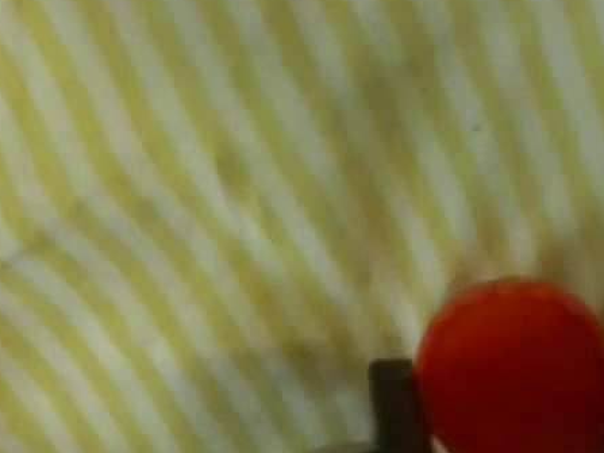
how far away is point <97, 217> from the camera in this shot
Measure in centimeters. 15.6 cm.
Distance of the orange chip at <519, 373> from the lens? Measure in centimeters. 15.0 cm.
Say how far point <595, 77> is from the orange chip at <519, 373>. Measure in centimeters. 4.6 cm.
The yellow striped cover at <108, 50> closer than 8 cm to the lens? No.
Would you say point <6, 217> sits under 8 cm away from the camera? No.
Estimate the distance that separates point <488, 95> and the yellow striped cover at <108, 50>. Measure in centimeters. 5.6 cm.
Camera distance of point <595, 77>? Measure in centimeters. 14.7 cm.
